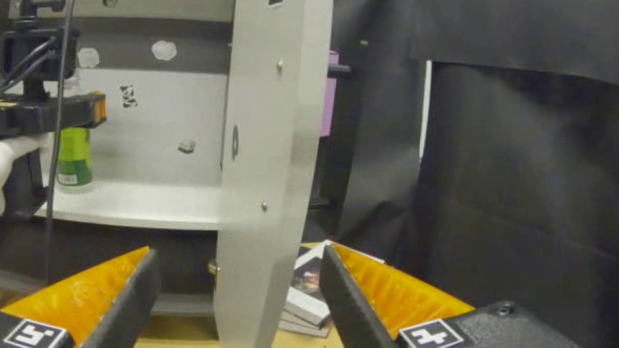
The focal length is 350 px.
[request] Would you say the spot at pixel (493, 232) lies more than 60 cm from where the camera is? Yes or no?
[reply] Yes
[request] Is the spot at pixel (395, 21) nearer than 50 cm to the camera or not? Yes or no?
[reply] No
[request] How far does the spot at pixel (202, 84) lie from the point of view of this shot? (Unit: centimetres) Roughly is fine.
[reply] 62
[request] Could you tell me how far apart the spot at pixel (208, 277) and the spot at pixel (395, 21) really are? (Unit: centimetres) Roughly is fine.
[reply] 101
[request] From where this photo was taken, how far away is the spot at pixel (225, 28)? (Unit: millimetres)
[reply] 590
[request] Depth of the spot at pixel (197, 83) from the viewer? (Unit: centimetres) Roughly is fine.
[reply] 61
